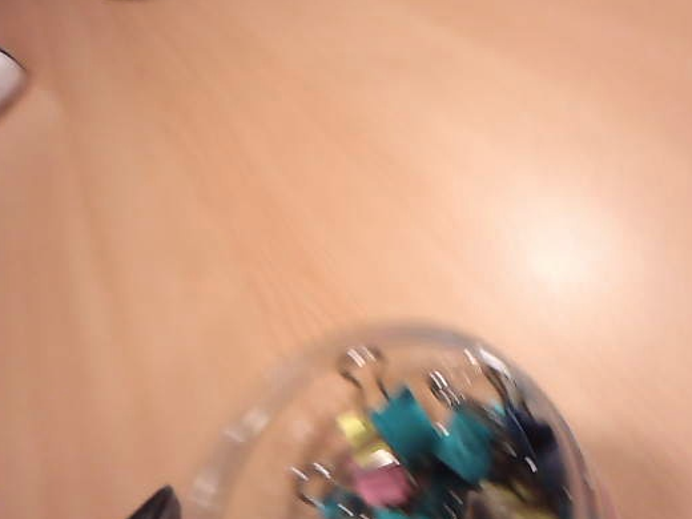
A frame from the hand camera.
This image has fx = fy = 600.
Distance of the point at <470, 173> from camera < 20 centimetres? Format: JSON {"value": false}
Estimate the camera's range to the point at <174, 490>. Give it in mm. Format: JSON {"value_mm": 243}
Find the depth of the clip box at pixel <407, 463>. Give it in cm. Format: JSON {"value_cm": 18.4}
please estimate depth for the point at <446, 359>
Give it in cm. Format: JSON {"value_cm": 21.3}
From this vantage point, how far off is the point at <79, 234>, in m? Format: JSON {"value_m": 0.398}
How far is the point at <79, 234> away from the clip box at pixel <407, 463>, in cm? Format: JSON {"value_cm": 29.6}
